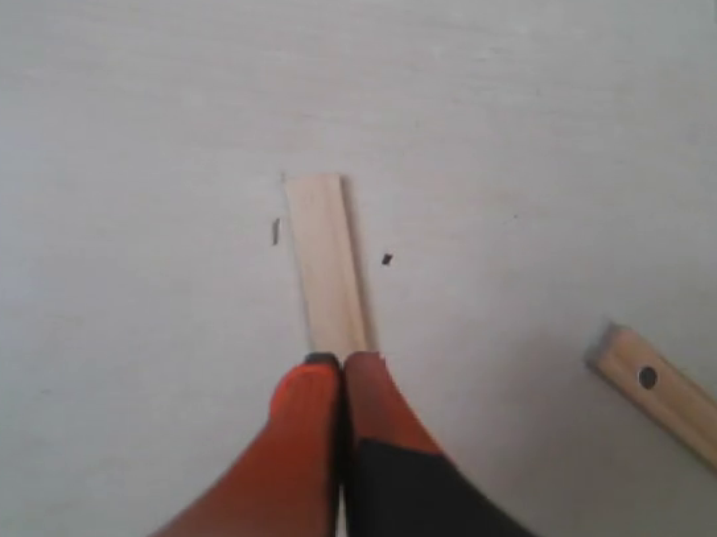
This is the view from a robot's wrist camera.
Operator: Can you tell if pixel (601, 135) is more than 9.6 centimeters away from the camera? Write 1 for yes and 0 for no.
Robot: 1
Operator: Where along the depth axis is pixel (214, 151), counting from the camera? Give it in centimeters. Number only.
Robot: 20.1
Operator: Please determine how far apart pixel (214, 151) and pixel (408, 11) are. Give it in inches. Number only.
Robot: 3.2
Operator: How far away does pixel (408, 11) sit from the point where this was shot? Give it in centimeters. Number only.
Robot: 21.6
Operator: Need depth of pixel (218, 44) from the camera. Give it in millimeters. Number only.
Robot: 201
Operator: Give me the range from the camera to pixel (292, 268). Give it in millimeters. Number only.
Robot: 208
